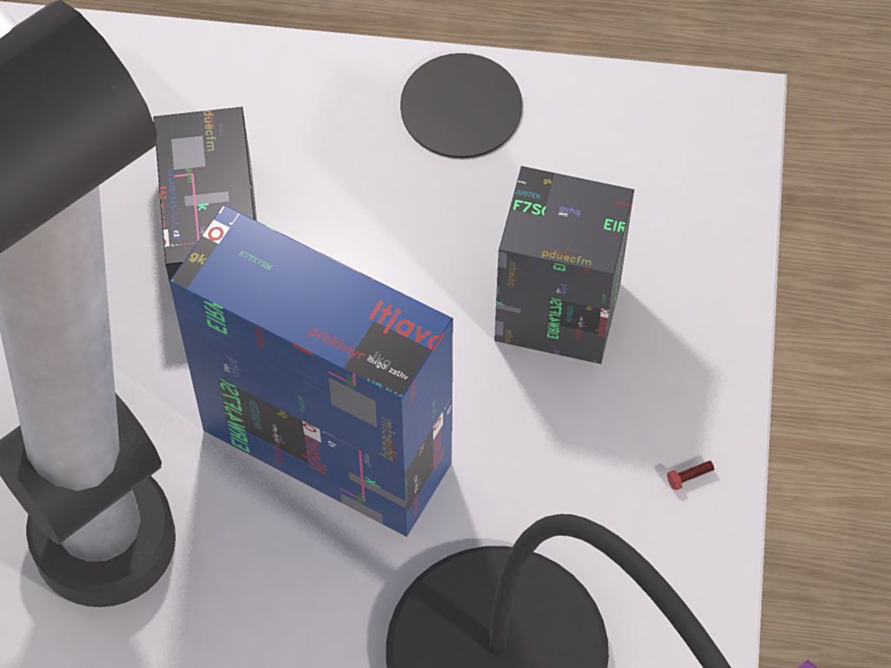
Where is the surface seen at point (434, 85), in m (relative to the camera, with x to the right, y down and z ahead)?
(-0.008, -0.186, 1.653)

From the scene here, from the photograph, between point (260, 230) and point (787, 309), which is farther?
point (787, 309)

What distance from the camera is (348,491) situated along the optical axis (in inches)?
58.13

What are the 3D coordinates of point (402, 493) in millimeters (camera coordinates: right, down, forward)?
(-28, 103, 1427)

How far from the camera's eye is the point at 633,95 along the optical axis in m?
1.654

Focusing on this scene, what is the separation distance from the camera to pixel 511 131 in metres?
1.635

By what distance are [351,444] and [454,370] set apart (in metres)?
0.167

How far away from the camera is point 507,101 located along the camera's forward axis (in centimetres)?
164.7

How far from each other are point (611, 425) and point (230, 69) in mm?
405

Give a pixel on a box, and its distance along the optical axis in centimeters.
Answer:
[561, 263], 143.9 centimeters

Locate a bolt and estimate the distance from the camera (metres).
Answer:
[688,474], 1.502 metres

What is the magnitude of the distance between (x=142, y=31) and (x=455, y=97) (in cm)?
24.6

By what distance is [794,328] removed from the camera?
2404 millimetres

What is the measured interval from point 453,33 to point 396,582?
1221mm

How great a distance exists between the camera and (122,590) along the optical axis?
1.445m

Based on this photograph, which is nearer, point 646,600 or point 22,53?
point 22,53

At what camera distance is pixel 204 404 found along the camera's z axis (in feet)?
4.861

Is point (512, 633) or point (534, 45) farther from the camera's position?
point (534, 45)

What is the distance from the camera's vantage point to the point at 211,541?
4.887 feet
